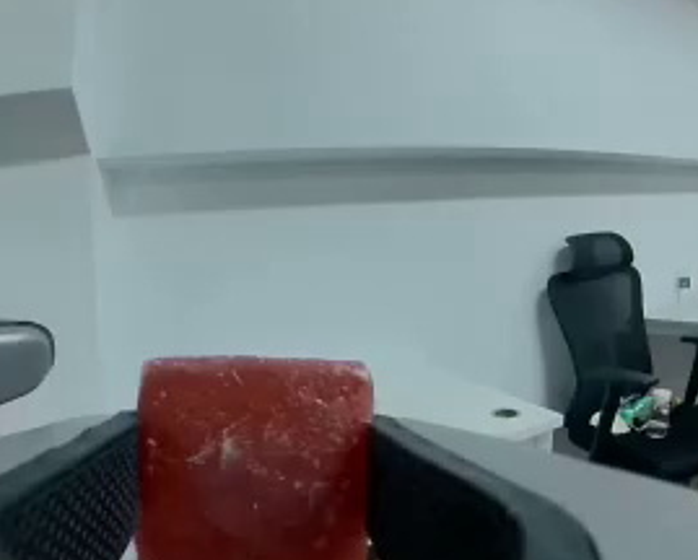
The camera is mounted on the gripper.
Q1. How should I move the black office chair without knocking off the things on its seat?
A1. Clear the loose items off the seat first, then move it slowly by its backrest.

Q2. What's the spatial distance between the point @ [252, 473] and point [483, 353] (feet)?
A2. approx. 5.0 feet

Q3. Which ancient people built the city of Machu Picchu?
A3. The Inca built Machu Picchu in the 15th century.

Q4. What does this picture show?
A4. A gripper holds a scuffed red block in a pale-walled room with a black office chair and a white desk.

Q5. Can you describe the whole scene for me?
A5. In the foreground, a worn red block sits between the dark, textured pads of a gripper. Behind it are plain pale walls with a ledge-like band running across them, and part of a white desk with a round dark hole in its top. On the right is a black mesh office chair with a headrest and some small mixed items on its seat.

